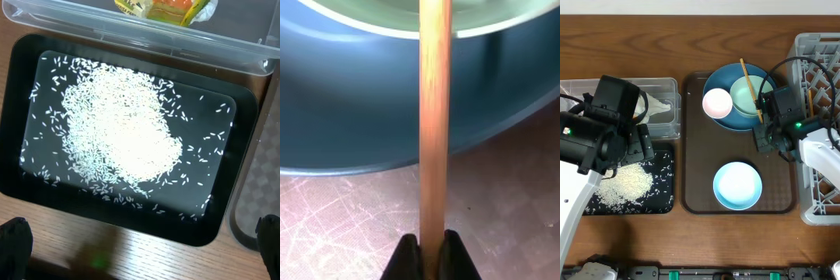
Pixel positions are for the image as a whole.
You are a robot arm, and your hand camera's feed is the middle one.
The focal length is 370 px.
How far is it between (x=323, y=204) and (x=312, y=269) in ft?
0.088

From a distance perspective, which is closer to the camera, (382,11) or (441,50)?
(441,50)

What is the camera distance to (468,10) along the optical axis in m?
0.125

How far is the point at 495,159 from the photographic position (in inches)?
5.55

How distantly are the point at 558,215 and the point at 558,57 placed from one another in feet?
0.224

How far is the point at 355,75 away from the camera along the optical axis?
13.5cm

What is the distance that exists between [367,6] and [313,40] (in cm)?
3.8

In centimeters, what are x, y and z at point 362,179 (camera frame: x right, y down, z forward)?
(-2.3, 1.5, 14.5)

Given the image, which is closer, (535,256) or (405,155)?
(405,155)

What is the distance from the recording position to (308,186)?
0.480ft

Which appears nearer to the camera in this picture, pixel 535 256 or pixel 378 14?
pixel 378 14

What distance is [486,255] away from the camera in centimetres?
14.4

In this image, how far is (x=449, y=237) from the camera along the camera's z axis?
8.8 centimetres

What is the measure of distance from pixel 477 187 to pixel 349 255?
0.057 meters

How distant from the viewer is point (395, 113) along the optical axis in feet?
0.385

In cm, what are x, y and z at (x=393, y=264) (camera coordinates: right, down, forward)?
(-0.5, 2.5, 7.6)

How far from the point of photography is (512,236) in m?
0.143

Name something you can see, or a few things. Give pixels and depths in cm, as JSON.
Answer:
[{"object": "wooden chopstick", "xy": [434, 75], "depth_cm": 7.9}]
